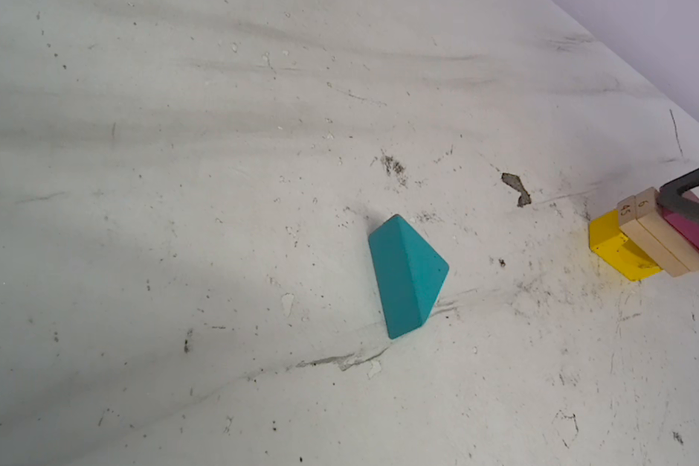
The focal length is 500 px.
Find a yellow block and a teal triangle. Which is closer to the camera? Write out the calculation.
Yellow block: pixel (610, 243), depth: about 40.6 cm
Teal triangle: pixel (411, 270), depth: about 25.9 cm
Depths: 25.9 < 40.6
Answer: teal triangle
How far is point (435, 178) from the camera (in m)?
0.341
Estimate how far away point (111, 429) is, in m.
0.189
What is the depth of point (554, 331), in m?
0.355
